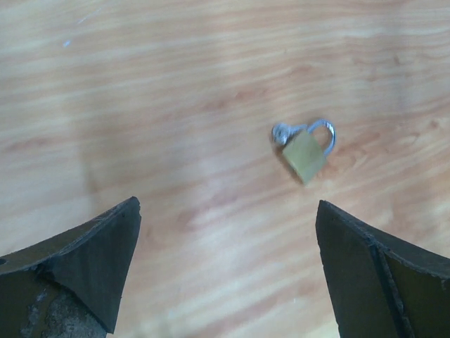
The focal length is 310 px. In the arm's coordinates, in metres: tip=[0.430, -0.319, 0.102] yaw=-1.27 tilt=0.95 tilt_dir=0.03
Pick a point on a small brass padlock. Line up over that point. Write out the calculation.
Small brass padlock: pixel (304, 155)
Going straight down, the gripper lands at: (188, 195)
Gap right in the image ≈ 0.096 m
Gap up in the image ≈ 0.033 m
Image right, in the arm's axes = (cos(yaw), sin(yaw)) = (cos(-1.27), sin(-1.27)) = (0.296, -0.955)
Image up, in the arm's axes = (-sin(yaw), cos(yaw)) = (0.955, 0.296)
Move = gap right × image right + gap up × image up = 0.096 × (0.296, -0.955) + 0.033 × (0.955, 0.296) = (0.060, -0.082) m
Target = tip + move = (0.430, -0.319) + (0.060, -0.082) = (0.490, -0.401) m
Length of the move = √(0.060² + (-0.082)²) = 0.102 m
Already lined up (within 0.02 m)? 0.102 ≥ 0.02, so no
